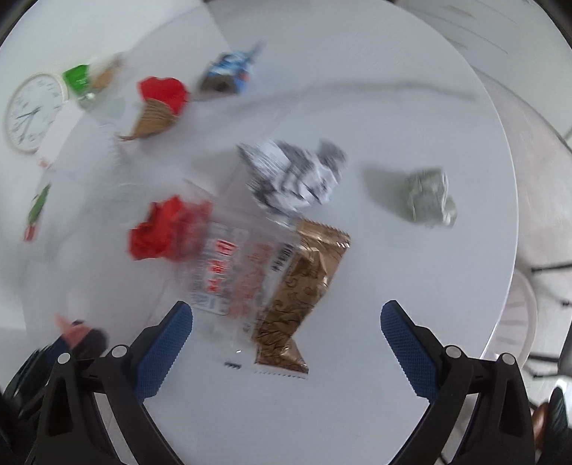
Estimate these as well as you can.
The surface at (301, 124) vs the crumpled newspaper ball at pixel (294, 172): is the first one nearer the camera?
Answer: No.
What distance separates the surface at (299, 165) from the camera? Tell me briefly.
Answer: Close to 12.1 centimetres.
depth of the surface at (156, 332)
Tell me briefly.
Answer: I'd estimate 7.7 centimetres.
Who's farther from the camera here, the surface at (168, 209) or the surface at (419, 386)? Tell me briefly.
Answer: Farther: the surface at (168, 209)
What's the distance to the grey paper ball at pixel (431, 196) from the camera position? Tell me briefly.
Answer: Somewhere near 11.6 centimetres.
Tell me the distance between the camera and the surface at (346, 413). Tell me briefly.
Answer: Close to 11.3 centimetres.
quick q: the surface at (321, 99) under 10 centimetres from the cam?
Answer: No.
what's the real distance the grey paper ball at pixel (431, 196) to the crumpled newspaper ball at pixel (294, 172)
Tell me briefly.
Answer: Around 8.2 centimetres.
